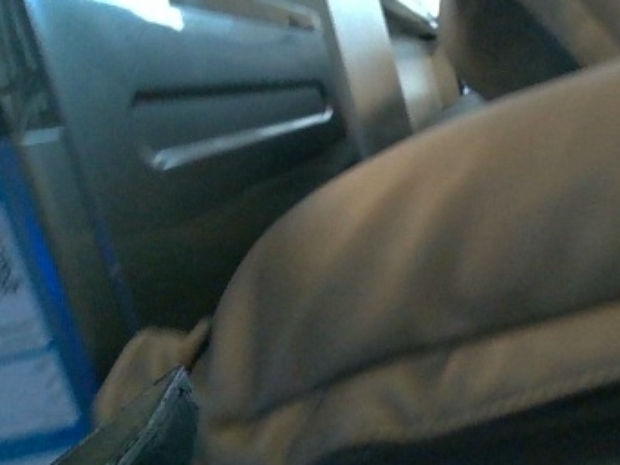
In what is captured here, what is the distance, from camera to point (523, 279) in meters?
0.23

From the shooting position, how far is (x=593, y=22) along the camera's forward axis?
548 millimetres

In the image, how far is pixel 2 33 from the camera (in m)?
0.25

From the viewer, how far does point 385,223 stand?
0.25m

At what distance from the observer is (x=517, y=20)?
607mm

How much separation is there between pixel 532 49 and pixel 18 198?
1.634ft

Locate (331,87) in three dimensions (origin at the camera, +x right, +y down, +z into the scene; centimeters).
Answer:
(2.2, -14.4, 71.8)

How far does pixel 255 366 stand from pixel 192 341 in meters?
0.03

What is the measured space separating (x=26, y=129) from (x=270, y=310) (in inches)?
3.97

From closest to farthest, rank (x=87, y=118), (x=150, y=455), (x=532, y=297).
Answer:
(x=150, y=455) → (x=532, y=297) → (x=87, y=118)

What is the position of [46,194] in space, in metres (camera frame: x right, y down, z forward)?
(-0.087, -0.013, 0.255)

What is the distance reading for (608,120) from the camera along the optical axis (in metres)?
0.23

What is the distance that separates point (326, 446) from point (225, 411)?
37mm

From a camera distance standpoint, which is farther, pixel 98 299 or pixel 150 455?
pixel 98 299

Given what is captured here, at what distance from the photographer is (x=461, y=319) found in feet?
0.77

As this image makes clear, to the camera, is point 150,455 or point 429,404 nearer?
point 150,455

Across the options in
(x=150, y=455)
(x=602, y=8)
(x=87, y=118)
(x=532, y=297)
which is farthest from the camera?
(x=602, y=8)

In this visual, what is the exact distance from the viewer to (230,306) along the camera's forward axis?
0.879 ft

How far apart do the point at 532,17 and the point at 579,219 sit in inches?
15.85

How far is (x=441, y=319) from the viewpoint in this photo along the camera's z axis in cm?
23.7

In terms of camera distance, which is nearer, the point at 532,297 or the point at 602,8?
the point at 532,297

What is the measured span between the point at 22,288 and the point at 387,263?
124 millimetres

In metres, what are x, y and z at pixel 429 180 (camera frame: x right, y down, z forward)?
(0.042, -0.019, 0.253)
